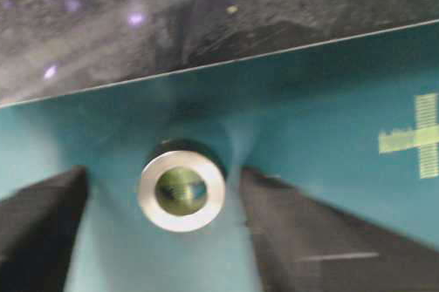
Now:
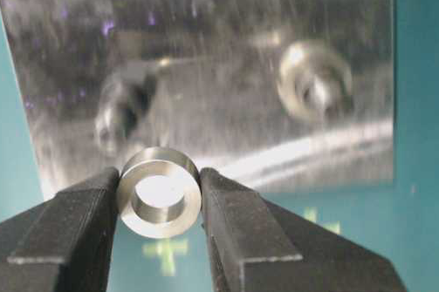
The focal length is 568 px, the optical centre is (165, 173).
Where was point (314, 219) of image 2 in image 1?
[438, 110]
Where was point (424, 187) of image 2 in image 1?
out of view
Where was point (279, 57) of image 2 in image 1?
out of view
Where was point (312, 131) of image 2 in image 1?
out of view
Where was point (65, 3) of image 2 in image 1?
out of view
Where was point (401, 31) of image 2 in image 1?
out of view
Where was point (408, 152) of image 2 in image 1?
out of view
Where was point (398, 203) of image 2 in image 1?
out of view
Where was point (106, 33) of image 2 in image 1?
out of view
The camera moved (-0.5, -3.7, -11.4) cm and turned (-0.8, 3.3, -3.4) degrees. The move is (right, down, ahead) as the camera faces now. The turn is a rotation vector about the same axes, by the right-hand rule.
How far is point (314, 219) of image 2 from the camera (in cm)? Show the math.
Match in image 1: (438, 110)
Lens distortion: small
With the camera's turn undone = (438, 110) rotated by (0.8, -3.3, 3.4) degrees = (403, 119)
Shift in y = 119 − 219 = -100 px
Pixels from centre = 119 − 173 = -54 px
Depth = (focal length × move down − pixels from centre × move ahead) ÷ shift = (568 × (-3.7) − (-54) × (-11.4)) ÷ (-100) = (-2101.6 − 615.6) ÷ (-100) = -2717.2 ÷ (-100) = 27.2 cm
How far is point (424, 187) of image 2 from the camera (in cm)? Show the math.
Match in image 1: out of view, so can't triangulate
Depth by eye ≈ 26.3 cm
